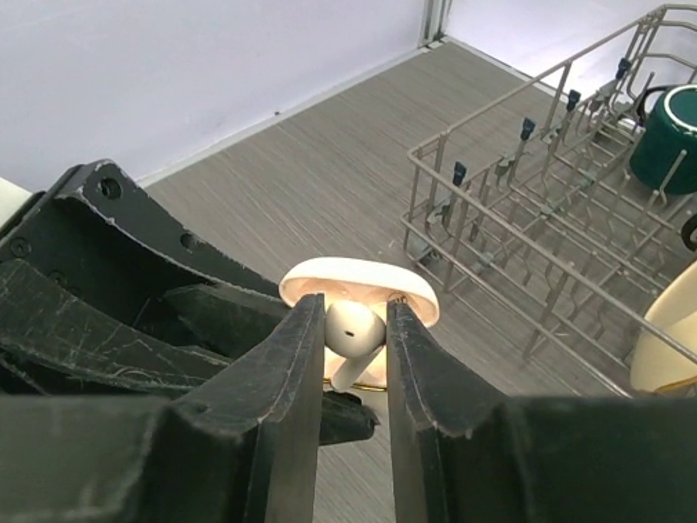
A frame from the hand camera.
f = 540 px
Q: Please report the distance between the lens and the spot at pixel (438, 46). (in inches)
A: 32.3 in
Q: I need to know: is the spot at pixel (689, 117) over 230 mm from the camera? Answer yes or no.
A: yes
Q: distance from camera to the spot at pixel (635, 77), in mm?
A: 679 mm
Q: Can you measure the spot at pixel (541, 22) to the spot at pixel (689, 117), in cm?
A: 31.9 cm
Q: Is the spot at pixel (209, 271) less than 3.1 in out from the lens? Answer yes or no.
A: no
